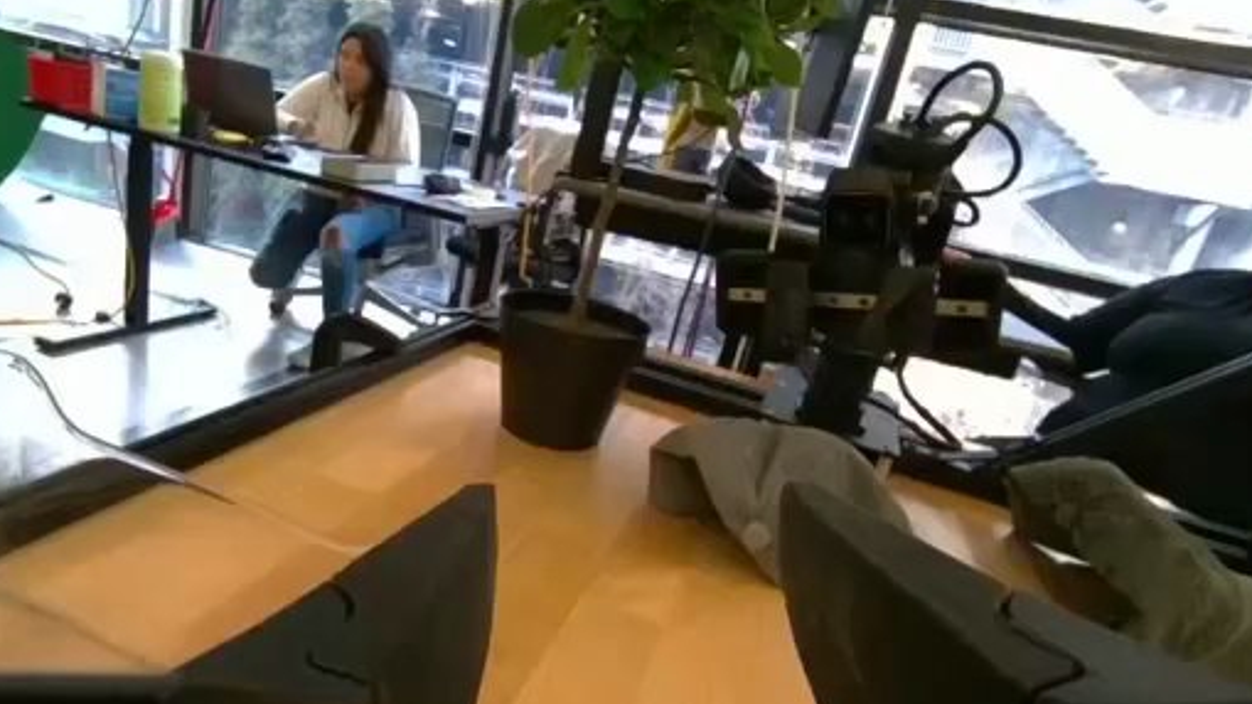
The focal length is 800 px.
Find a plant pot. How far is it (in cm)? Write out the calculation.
Position in the image: (569, 363)
Edge pixels: (503, 370), (628, 370)
Apparent size = 628 - 503 = 125 px
True size ~ 9.3 cm
Distance = focal length * true size / apparent size = 800 * 9.3 / 125 = 59.5 cm
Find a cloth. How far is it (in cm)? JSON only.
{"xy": [726, 464], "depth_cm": 49.0}
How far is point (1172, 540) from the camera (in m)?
0.449
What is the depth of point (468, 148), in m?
3.346
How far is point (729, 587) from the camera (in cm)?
46.0
